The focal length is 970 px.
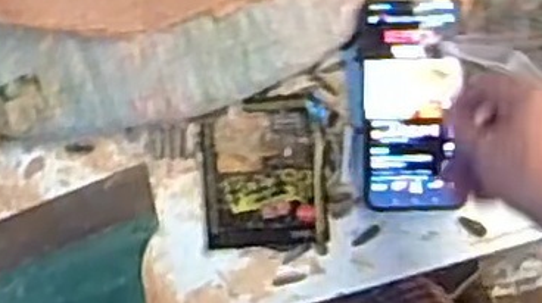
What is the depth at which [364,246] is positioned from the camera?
2.424 feet

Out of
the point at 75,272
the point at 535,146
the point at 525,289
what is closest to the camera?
the point at 535,146

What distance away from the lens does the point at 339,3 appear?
74.0cm

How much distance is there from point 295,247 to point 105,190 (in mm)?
151

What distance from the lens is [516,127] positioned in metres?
0.601

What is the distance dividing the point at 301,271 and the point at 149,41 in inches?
8.16

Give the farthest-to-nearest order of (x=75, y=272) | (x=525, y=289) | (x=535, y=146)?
(x=525, y=289) → (x=75, y=272) → (x=535, y=146)

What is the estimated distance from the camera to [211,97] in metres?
0.728

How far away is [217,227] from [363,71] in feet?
0.527

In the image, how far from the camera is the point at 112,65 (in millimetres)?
726

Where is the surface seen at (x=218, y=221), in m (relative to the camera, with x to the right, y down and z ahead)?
(-0.040, 0.053, 0.732)

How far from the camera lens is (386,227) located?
29.03 inches

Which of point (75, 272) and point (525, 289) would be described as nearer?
point (75, 272)

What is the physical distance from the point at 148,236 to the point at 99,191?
0.168ft

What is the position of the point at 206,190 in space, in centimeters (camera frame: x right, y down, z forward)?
(-4.9, 3.0, 73.4)

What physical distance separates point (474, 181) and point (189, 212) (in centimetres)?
22.3

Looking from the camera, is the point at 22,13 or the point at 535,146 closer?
the point at 535,146

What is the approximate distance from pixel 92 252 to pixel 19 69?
0.148m

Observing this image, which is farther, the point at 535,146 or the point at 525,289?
the point at 525,289

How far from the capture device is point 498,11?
74.7 centimetres

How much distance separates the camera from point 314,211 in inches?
28.64

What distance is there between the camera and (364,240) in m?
0.737

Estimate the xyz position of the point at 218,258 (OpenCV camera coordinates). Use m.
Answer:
(-0.040, 0.081, 0.731)
